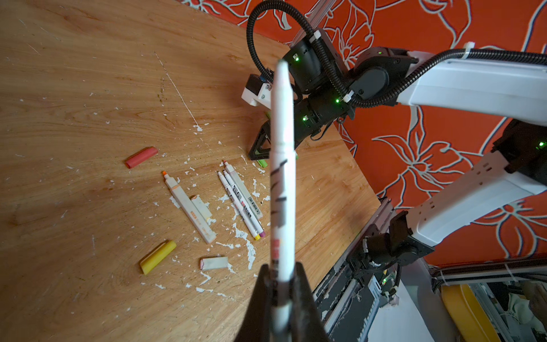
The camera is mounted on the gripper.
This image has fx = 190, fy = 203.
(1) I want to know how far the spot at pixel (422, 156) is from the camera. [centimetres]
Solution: 65.5
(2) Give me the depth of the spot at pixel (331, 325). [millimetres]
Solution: 349
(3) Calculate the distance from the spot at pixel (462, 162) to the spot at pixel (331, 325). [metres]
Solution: 0.599
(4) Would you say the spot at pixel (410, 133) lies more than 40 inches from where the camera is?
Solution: no
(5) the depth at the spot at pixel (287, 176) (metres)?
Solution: 0.072
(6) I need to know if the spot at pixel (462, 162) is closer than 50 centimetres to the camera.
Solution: no
